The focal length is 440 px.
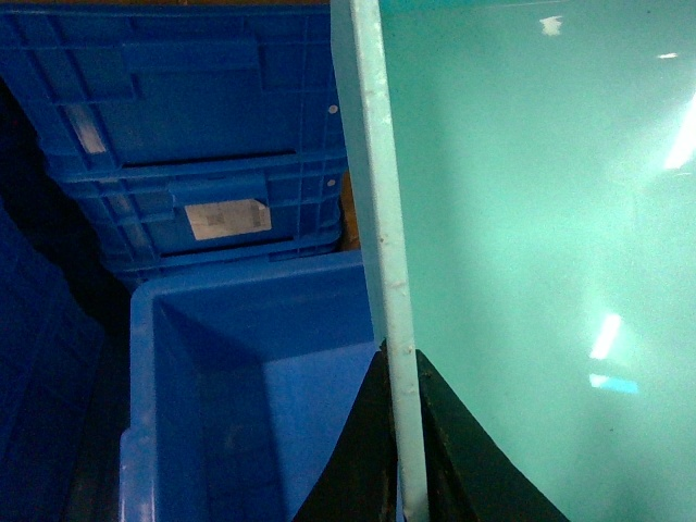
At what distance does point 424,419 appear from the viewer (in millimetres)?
79

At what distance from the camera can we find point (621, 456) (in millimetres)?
168

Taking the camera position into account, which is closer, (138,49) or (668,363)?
(668,363)

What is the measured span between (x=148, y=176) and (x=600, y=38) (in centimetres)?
40.8

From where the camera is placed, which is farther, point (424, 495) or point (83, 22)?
point (83, 22)

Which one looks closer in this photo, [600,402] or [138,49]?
[600,402]

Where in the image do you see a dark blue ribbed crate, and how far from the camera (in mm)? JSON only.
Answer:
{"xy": [162, 234], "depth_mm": 517}

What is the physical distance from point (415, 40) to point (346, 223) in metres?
0.417

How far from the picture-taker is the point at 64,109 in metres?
0.376

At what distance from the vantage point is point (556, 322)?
6.79 inches

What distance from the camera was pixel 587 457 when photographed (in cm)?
16.7

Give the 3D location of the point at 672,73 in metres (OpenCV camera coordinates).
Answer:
(0.130, -0.082, 0.180)

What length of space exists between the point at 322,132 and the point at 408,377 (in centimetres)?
41.7

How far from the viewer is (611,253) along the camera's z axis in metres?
0.176

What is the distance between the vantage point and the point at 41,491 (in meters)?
0.483

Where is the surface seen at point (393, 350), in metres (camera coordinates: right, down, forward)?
(0.006, 0.014, 0.075)

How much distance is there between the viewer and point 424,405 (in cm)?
7.9

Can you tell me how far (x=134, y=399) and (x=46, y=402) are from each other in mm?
264
